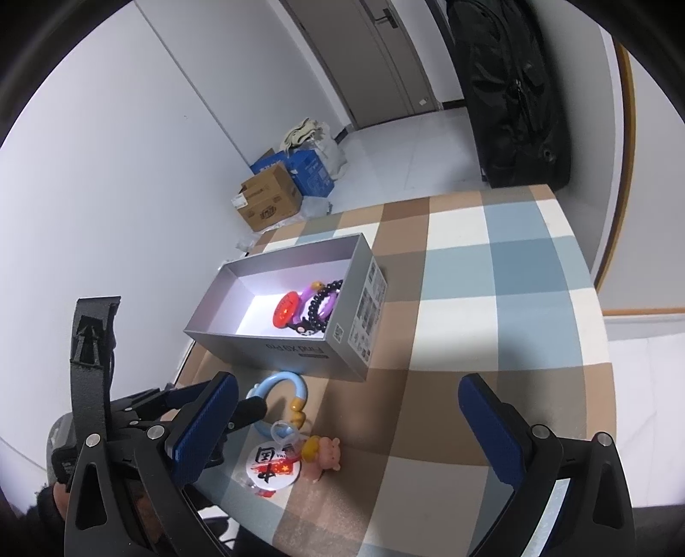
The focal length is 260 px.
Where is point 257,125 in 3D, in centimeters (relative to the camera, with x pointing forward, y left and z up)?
(126.0, 54.9, 102.7)

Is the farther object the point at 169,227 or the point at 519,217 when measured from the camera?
the point at 169,227

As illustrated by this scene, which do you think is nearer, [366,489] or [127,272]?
[366,489]

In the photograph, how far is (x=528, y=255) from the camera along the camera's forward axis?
0.619 ft

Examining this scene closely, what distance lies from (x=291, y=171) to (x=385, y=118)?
4.827ft

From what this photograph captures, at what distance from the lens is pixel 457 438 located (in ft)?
0.44

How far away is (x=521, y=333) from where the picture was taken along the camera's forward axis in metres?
0.15

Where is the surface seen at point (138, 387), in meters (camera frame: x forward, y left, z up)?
(0.730, 0.808, -0.342)

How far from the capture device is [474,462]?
12.0cm

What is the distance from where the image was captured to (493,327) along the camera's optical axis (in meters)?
0.17

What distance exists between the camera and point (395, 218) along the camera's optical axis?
305mm

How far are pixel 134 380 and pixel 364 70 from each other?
266.5 cm

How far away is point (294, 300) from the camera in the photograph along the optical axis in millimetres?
261

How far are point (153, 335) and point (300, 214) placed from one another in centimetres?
82.2

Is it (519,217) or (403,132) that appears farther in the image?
(403,132)

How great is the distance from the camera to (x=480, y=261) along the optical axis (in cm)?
21.1

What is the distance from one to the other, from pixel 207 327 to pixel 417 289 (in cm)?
22.0
